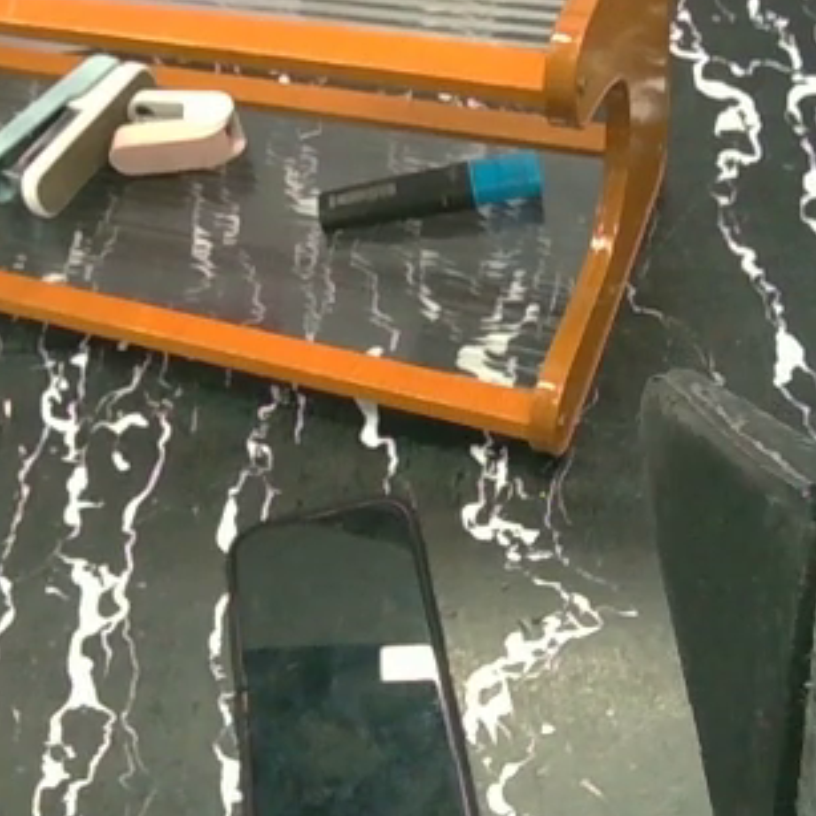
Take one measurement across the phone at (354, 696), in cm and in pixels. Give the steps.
True size ≈ 7.5 cm
Edges: (238, 706), (453, 688)
Size in the image = √((453 - 238)² + (706 - 688)²) = 216 px
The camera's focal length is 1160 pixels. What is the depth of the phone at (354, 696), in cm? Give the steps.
Depth = focal length · true size / size in the image = 1160 · 7.5 / 216 = 40.3 cm
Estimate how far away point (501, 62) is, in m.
0.39
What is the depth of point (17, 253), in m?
0.59
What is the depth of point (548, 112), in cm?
38.8
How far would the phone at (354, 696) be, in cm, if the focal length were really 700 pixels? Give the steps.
Depth = focal length · true size / size in the image = 700 · 7.5 / 216 = 24.3 cm
